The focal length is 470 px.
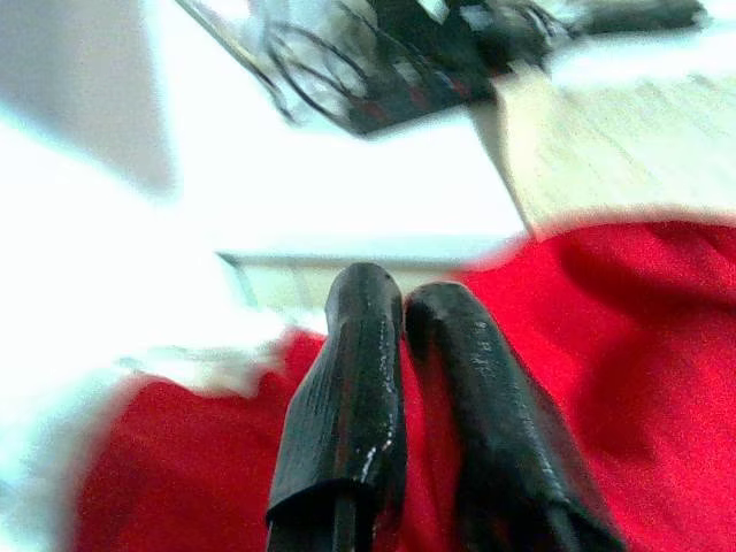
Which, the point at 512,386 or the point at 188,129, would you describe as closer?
the point at 512,386

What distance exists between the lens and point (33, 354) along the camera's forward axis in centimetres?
22.9

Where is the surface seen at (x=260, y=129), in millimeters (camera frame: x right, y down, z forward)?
(-90, -122, 396)

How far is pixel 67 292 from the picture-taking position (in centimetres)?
24.4

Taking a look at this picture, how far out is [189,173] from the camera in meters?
0.33

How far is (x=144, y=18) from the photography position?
11.10 inches

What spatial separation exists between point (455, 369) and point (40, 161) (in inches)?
9.58

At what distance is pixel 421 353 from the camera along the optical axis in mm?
80

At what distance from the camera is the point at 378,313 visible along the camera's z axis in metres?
0.08

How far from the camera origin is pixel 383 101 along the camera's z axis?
41.5 cm

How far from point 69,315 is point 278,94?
0.26m

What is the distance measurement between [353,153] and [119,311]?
0.21 metres

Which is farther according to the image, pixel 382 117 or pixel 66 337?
pixel 382 117

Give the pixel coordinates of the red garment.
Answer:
[644, 344]

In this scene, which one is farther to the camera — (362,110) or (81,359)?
(362,110)

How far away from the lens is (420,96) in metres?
0.42

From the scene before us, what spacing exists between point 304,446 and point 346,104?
40.0cm

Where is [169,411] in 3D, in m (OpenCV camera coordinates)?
(-0.098, 0.070, 0.232)
